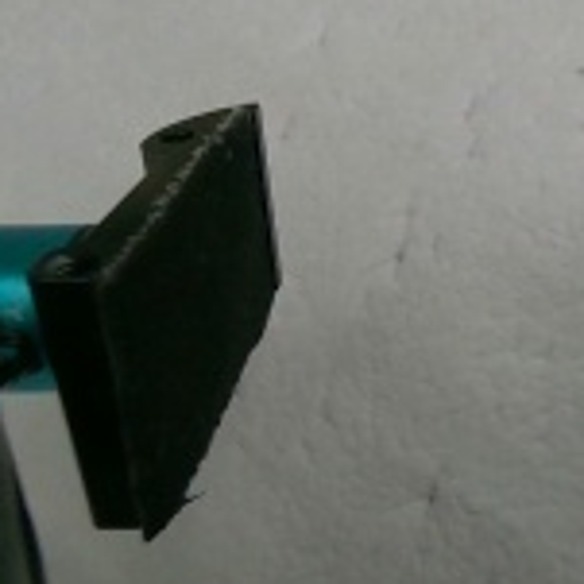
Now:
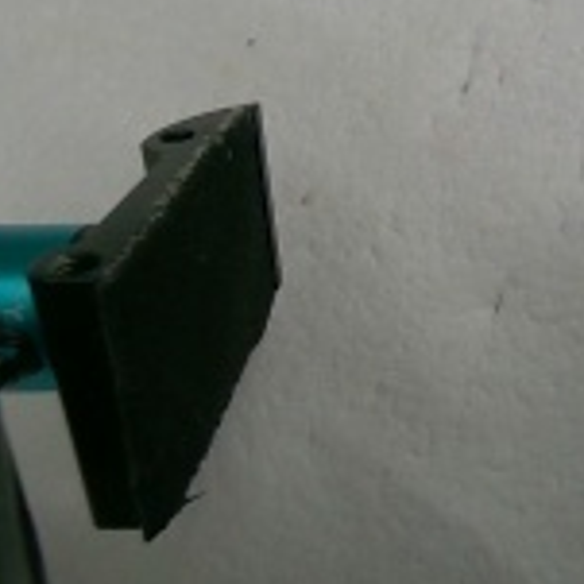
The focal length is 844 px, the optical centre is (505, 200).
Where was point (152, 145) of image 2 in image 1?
on the gripper
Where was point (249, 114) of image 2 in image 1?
on the gripper
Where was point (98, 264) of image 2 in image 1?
on the gripper
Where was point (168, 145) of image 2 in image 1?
on the gripper
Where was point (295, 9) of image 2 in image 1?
hidden
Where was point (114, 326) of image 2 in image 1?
on the gripper
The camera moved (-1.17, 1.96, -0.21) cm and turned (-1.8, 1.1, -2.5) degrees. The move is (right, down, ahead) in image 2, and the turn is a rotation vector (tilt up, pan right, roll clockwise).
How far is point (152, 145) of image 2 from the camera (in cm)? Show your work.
Same point in image 1: it moves with the camera, so can't triangulate
Depth by eye ≈ 8.5 cm
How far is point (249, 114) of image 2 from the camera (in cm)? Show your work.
Same point in image 1: it moves with the camera, so can't triangulate
Depth by eye ≈ 9.3 cm
